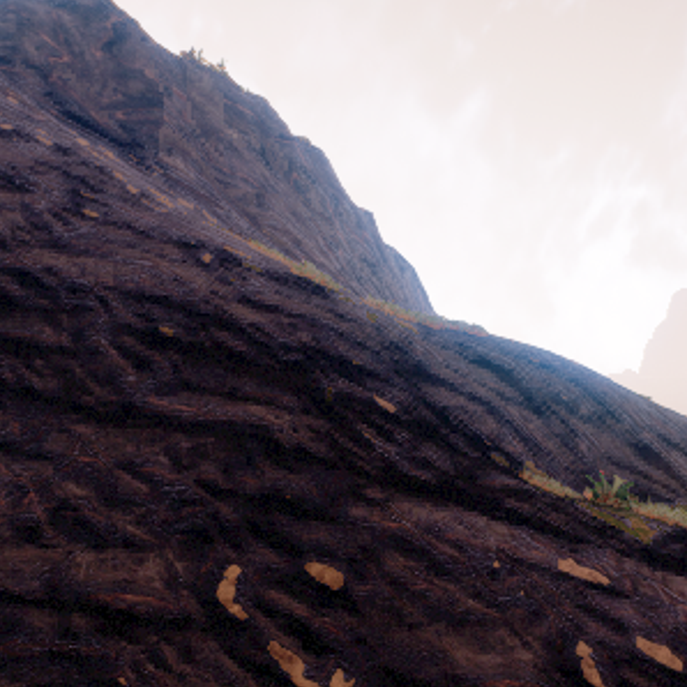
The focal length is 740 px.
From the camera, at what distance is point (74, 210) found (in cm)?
1379

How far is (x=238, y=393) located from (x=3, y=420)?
2.52 metres

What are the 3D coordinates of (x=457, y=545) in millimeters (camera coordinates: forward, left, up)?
(6884, -1118, -1975)

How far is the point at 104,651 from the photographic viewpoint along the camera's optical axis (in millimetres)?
4869

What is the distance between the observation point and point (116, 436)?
25.2 feet

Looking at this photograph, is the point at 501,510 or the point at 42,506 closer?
the point at 42,506

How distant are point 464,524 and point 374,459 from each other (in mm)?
1353

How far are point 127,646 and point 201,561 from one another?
1.18 metres

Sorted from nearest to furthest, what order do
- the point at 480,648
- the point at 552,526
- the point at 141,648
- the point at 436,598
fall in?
the point at 141,648
the point at 480,648
the point at 436,598
the point at 552,526

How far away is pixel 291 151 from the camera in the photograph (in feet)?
115

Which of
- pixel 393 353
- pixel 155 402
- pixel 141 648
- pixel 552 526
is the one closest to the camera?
pixel 141 648

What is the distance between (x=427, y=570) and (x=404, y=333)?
263 inches

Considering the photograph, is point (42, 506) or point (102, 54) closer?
point (42, 506)

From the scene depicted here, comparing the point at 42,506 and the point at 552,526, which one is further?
the point at 552,526

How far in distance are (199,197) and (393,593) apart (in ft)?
63.4

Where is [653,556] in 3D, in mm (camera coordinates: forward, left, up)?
(7627, -3425, -2359)

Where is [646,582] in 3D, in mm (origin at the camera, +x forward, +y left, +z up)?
(7059, -3111, -2451)

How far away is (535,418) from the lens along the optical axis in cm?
1178

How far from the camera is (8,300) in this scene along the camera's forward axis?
10046 mm

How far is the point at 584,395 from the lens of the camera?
1330cm

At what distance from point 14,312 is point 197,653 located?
6214 millimetres

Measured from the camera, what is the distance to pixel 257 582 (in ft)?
19.5

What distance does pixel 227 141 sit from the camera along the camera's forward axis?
102 feet
